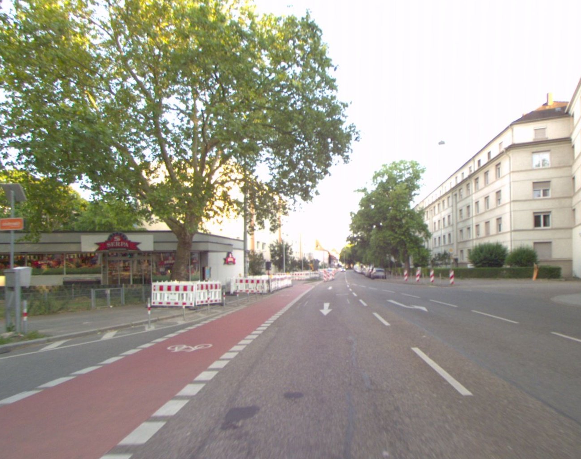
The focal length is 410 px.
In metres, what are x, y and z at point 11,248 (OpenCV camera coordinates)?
(-16.67, 1.31, 26.03)

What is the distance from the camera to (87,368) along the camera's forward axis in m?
7.59

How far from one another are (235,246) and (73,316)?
2162 cm

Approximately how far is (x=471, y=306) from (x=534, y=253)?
76.6 ft

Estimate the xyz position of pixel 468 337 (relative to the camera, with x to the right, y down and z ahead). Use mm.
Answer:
(4038, 2440, 8716)

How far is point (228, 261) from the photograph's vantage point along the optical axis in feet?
116

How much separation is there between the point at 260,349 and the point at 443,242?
67267 mm

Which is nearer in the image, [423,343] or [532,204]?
[423,343]

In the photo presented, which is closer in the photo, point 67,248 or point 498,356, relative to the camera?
point 498,356

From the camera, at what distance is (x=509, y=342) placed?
8.21m

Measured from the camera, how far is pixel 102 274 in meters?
28.3

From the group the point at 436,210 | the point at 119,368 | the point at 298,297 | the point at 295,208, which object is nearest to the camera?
the point at 119,368

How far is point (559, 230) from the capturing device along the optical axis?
3808cm

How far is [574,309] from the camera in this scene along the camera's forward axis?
13.8 metres

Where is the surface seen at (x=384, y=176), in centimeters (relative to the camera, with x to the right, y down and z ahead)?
(1443, -786, 6170)

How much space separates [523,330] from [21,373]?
1085cm

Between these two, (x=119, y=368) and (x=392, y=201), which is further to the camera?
(x=392, y=201)

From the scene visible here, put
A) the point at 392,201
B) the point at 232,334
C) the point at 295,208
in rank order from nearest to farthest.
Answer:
the point at 232,334, the point at 295,208, the point at 392,201

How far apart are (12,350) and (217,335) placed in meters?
4.46

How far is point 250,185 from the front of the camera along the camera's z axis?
29382 millimetres

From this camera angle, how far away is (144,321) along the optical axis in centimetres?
1433

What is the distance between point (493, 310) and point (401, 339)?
22.5 ft

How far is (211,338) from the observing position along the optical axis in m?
10.3
